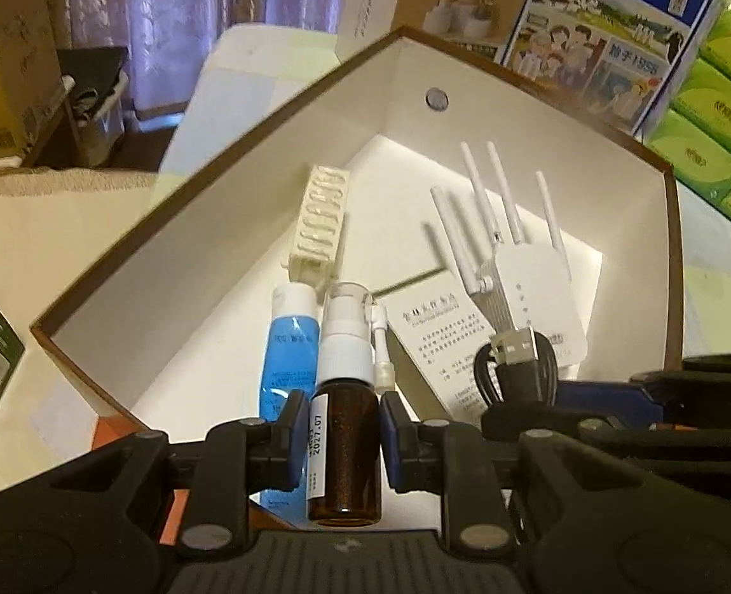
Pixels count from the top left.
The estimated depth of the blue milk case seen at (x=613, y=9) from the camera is 16.2 in.
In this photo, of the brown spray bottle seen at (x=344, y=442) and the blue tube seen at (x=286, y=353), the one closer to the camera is the brown spray bottle.
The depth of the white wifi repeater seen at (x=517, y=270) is 11.8 in.
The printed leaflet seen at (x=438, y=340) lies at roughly 10.6 in from the camera.
